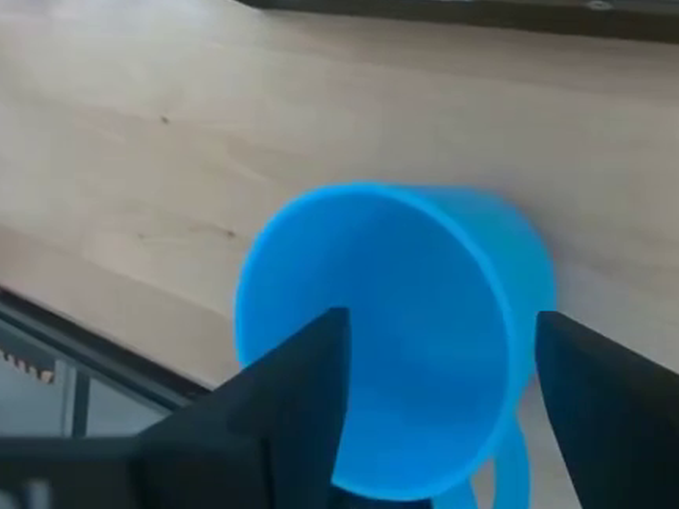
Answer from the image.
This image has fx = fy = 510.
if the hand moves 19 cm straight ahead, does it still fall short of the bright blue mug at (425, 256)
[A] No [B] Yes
A
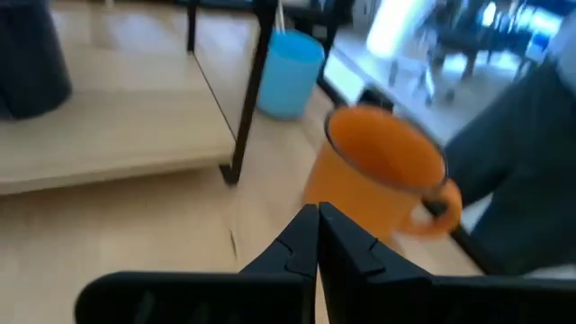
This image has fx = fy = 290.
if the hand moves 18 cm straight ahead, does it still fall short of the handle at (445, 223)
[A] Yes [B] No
B
